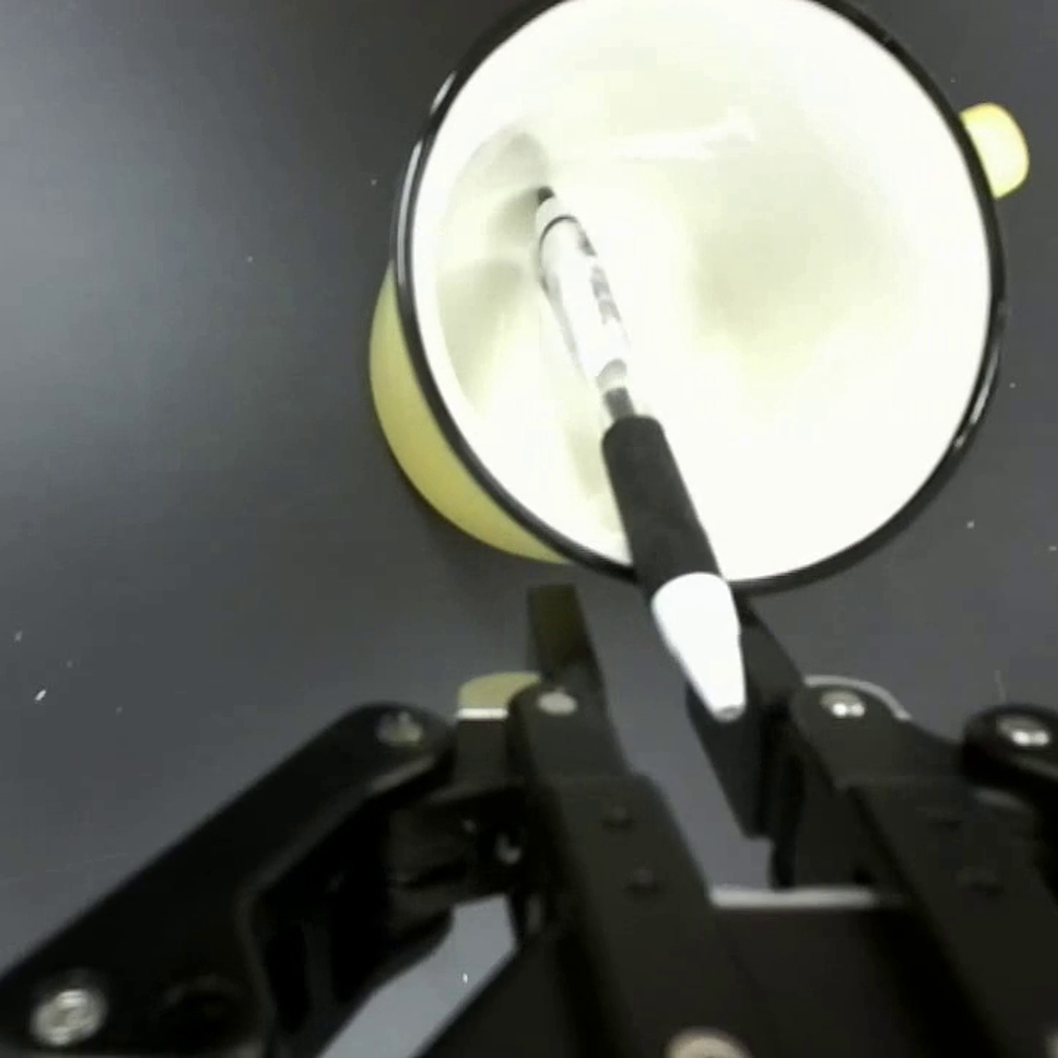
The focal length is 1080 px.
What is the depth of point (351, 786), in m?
0.110
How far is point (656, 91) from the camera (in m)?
0.163
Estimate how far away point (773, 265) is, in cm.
16.5
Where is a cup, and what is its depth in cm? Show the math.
Pixel: (775, 174)
Opposite edges: (393, 236), (1000, 328)
Size in pixels = √((1000 − 393)² + (328 − 236)²) = 614 px
Actual size ≈ 9.5 cm
Depth = focal length × actual size ÷ size in pixels = 1080 × 9.5 ÷ 614 = 16.7 cm
